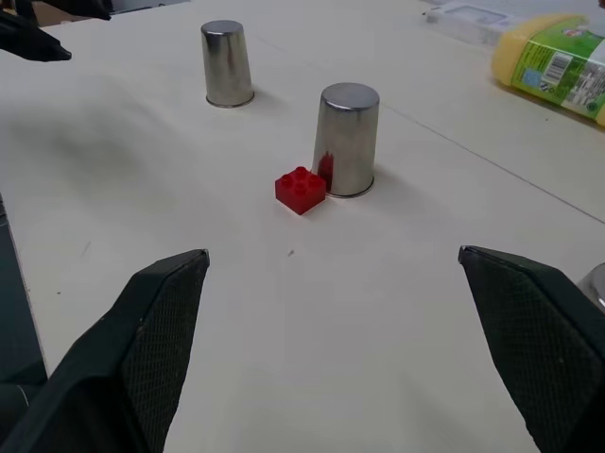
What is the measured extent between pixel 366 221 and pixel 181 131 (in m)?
0.22

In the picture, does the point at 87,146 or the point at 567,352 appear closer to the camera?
the point at 567,352

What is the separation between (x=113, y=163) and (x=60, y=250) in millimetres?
106

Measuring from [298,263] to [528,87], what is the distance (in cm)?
37.3

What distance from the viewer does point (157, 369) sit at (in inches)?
2.63

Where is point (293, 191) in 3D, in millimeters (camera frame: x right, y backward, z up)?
(-3, -301, 28)

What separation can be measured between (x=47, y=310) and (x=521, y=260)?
0.27 meters

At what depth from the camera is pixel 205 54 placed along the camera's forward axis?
1.310ft

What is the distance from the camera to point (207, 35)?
38.8cm

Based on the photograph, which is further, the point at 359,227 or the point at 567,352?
the point at 359,227

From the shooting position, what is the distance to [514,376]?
0.08m

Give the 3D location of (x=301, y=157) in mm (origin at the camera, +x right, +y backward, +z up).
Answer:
(4, -359, 66)

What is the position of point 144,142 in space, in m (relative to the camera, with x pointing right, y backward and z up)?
(-0.155, -0.377, 0.085)

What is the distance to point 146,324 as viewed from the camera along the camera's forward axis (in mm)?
64

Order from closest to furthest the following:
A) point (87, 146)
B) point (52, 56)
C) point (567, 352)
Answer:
point (567, 352)
point (52, 56)
point (87, 146)

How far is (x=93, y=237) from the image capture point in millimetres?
286

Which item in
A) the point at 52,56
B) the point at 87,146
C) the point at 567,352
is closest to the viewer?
the point at 567,352

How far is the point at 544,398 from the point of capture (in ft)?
0.22

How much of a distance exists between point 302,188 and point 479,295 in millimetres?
219

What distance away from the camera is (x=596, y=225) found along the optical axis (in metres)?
0.30

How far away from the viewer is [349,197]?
0.32 meters

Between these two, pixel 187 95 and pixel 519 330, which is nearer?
pixel 519 330

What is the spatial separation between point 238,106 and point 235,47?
0.06 meters
